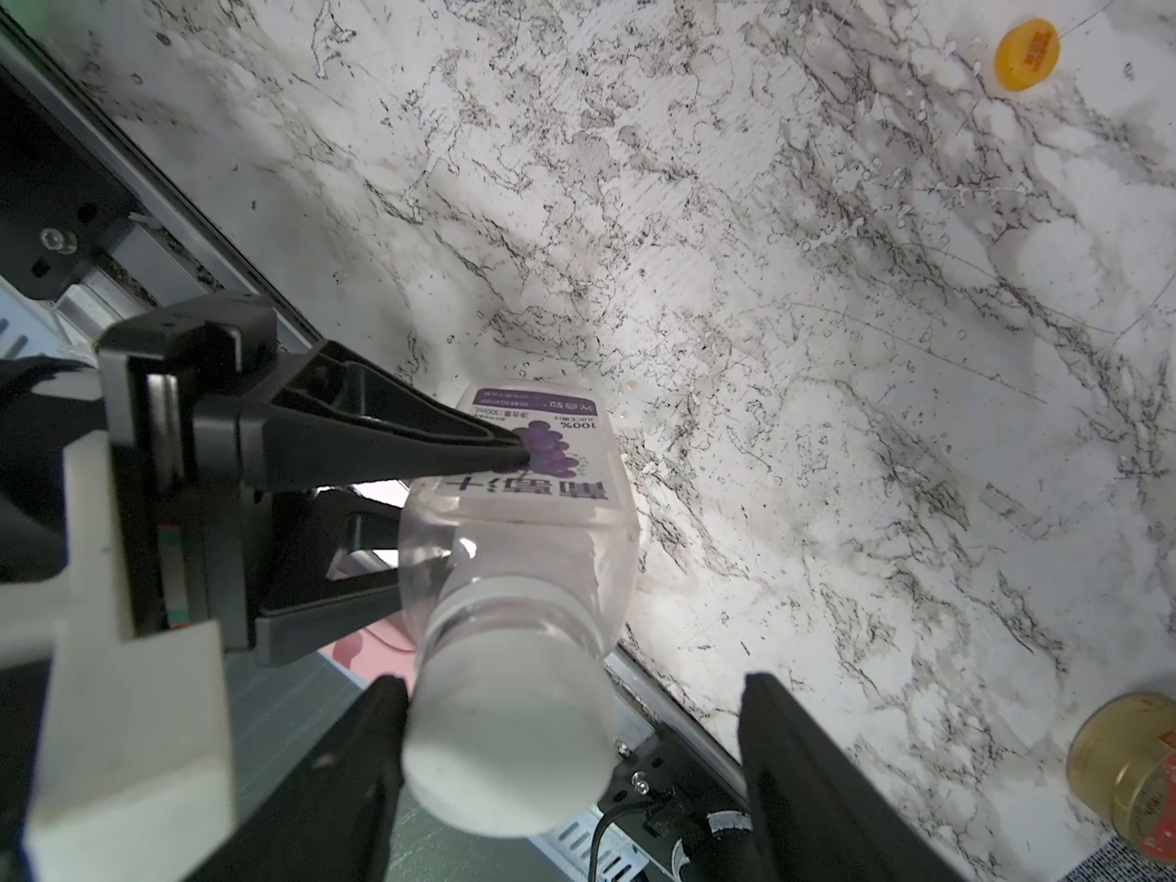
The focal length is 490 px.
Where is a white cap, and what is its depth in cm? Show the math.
Position in the image: (509, 748)
Opposite edges: (406, 732), (611, 732)
Apparent span = 611 - 406 = 205 px
True span ≈ 3.6 cm
Distance from the camera = focal length × true span / apparent span = 490 × 3.6 / 205 = 8.6 cm
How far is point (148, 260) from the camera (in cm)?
25.5
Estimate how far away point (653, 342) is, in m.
0.282
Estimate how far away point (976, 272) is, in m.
0.289
